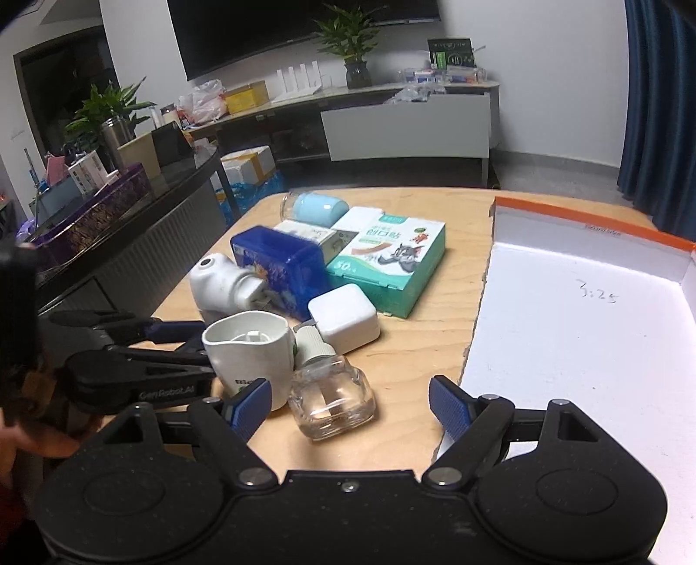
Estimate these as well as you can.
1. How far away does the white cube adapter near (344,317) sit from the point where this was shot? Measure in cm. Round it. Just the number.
21
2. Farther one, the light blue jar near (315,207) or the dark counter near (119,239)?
dark counter
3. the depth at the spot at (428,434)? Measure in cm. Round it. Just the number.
17
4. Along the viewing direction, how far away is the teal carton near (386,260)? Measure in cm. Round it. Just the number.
25
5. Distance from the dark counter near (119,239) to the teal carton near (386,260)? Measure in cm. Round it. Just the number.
43
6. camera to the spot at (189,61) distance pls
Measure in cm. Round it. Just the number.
125
